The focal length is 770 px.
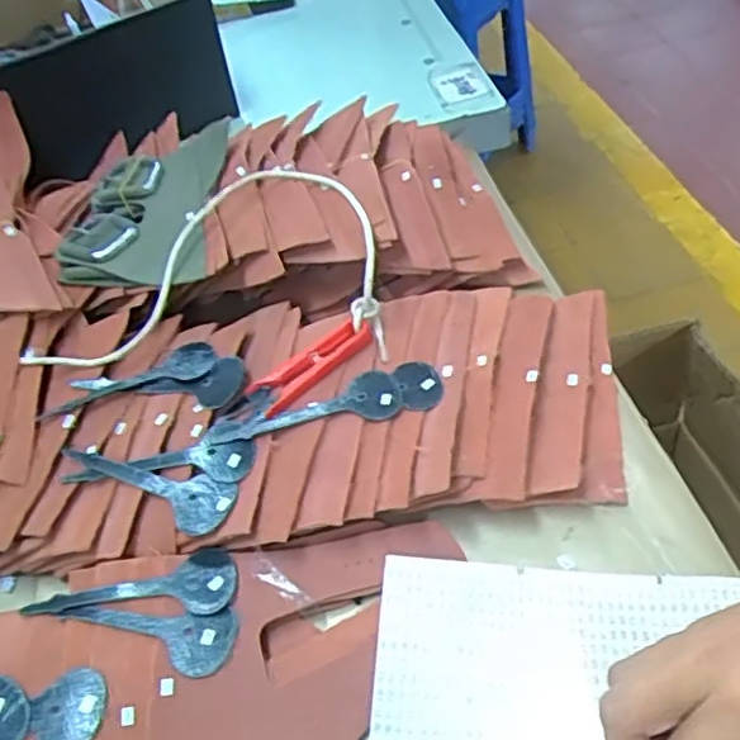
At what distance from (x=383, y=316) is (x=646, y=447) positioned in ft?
0.56

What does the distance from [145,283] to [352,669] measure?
0.27m

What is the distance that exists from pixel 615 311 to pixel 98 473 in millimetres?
1236

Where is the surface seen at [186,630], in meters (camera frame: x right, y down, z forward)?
(-0.088, 0.125, 0.369)

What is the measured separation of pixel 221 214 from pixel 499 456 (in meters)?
0.25

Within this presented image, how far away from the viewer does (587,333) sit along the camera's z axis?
48.9 centimetres

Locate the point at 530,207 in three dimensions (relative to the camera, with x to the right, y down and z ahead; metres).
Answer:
(0.351, -0.356, 1.688)

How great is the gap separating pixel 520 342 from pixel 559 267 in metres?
1.16

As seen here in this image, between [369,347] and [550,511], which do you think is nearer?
[550,511]

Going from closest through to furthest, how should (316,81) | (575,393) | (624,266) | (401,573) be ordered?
1. (401,573)
2. (575,393)
3. (316,81)
4. (624,266)

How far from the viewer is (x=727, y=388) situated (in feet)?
2.40

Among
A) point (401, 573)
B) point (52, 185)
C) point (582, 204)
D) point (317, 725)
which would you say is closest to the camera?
point (317, 725)

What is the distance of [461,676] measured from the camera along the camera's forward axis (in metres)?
0.36

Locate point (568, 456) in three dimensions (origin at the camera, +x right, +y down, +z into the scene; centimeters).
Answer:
(10.7, 4.7, 41.6)

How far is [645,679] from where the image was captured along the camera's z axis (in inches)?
11.80

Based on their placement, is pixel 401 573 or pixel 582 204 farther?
pixel 582 204

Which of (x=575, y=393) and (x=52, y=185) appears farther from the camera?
(x=52, y=185)

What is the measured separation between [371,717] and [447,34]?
0.68 metres

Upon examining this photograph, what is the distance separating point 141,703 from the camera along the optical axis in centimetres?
34.7

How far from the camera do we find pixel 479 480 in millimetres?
407

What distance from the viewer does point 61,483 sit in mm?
425

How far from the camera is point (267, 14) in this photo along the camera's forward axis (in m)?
0.84

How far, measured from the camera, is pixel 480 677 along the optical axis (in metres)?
0.35
